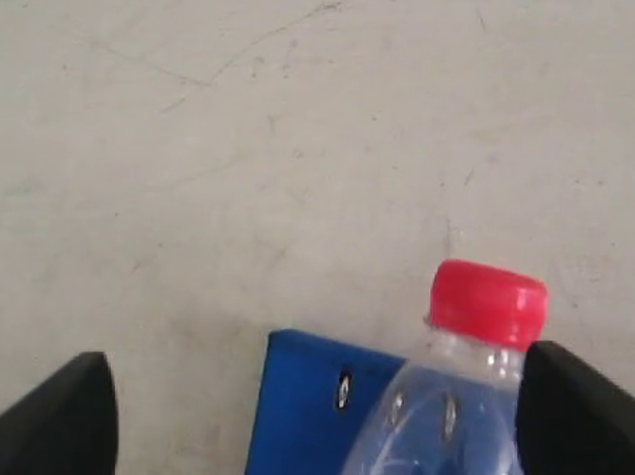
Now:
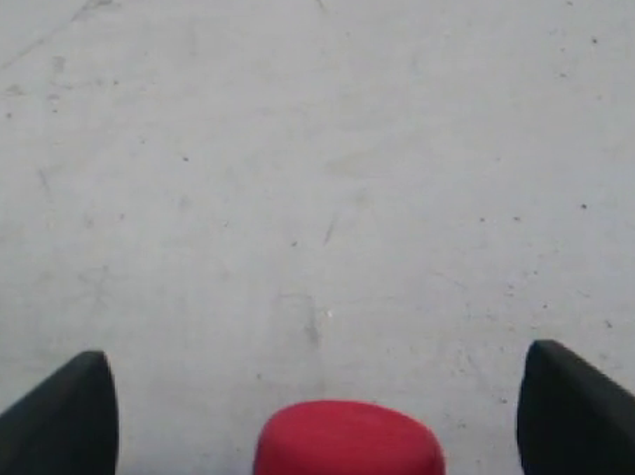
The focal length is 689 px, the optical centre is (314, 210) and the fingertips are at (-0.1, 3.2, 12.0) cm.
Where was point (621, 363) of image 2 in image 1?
out of view
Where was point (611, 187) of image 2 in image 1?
out of view
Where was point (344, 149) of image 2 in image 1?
[486, 124]
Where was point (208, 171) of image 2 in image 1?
[388, 129]
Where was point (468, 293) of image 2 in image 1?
[560, 230]
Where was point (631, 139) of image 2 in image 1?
out of view
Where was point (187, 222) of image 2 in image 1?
[368, 162]
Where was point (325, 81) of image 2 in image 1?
[479, 77]
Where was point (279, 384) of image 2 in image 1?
[419, 278]
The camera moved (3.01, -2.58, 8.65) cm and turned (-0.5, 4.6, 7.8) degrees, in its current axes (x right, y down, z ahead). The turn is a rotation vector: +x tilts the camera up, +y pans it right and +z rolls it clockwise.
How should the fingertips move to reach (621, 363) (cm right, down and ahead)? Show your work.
Same point in image 1: out of view, so can't triangulate
Estimated depth ≈ 15.6 cm
Right of the camera = (x - centre x) · depth / focal length = (621 - 314) · 15.6 / 689 = 7.0 cm
Down from the camera = (y - centre y) · depth / focal length = (363 - 210) · 15.6 / 689 = 3.5 cm
Offset = (right, down, depth) - fingertips = (7.0, 3.5, 15.6) - (-0.1, 3.2, 12.0) = (7.1, 0.3, 3.6) cm
Between the fingers? no
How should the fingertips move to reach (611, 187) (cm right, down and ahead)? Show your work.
Same point in image 1: out of view, so can't triangulate
Estimated depth ≈ 15.7 cm
Right of the camera = (x - centre x) · depth / focal length = (611 - 314) · 15.7 / 689 = 6.8 cm
Down from the camera = (y - centre y) · depth / focal length = (187 - 210) · 15.7 / 689 = -0.5 cm
Offset = (right, down, depth) - fingertips = (6.8, -0.5, 15.7) - (-0.1, 3.2, 12.0) = (6.9, -3.7, 3.7) cm
Between the fingers? no
